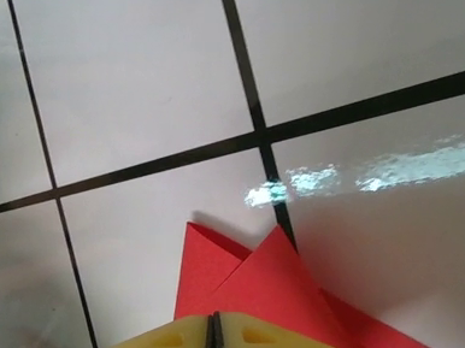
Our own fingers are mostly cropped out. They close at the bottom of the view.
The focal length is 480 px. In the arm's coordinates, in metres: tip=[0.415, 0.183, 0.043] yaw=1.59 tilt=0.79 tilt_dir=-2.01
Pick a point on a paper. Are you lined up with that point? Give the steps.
Paper: at (277, 284)
Going straight down, the gripper lands at: (290, 294)
Error right in the picture ~ -0.004 m
Error up in the picture ~ 0.001 m
Picture right, in the arm's axes = (cos(yaw), sin(yaw)) = (cos(1.59), sin(1.59)) = (-0.019, 1.000)
Picture up, in the arm's axes = (-sin(yaw), cos(yaw)) = (-1.000, -0.019)
Move = error right * picture right + error up * picture up = -0.004 * (-0.019, 1.000) + 0.001 * (-1.000, -0.019) = (-0.001, -0.004) m
New position = tip + move = (0.415, 0.183) + (-0.001, -0.004) = (0.414, 0.179) m
Length of the move = sqrt((-0.001)**2 + (-0.004)**2) = 0.004 m
Lined up (within 0.02 m)? 0.004 < 0.02, so yes
